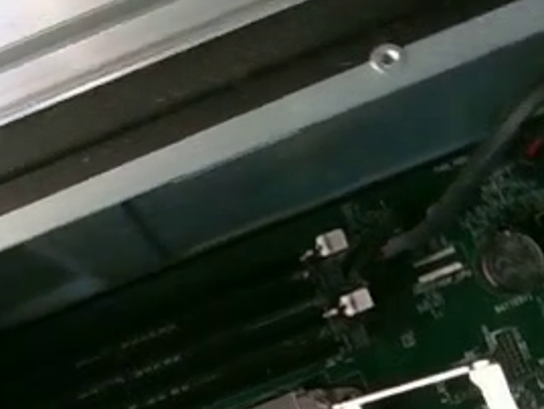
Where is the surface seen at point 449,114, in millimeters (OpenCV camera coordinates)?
(48, -24, 228)

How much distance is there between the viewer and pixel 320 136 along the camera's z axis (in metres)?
0.19

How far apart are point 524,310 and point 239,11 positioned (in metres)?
0.15

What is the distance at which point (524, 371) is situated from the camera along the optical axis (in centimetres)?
26.8

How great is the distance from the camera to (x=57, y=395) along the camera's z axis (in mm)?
259

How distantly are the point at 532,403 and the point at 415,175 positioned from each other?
85 mm

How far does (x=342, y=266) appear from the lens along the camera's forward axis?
25.7cm

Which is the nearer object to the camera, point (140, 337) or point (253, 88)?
point (253, 88)

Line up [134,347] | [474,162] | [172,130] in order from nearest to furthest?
[172,130] → [474,162] → [134,347]

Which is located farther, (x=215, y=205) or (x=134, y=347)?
(x=134, y=347)

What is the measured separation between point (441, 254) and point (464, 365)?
37mm

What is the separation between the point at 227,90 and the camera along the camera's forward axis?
127 millimetres

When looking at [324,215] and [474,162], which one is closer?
[474,162]

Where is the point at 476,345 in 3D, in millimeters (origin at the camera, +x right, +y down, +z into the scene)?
(67, 47, 269)

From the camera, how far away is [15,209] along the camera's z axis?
4.82 inches

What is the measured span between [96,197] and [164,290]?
0.15m

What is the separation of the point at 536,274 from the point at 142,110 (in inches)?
7.18

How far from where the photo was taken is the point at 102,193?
12.4cm

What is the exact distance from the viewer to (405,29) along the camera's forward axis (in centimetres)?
13.0

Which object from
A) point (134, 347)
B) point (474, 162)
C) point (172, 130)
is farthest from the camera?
point (134, 347)

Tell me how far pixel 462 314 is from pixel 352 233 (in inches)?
1.76

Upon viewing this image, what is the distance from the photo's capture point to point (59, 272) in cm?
22.6

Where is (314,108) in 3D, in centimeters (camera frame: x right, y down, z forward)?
(0.6, -1.5, 12.7)
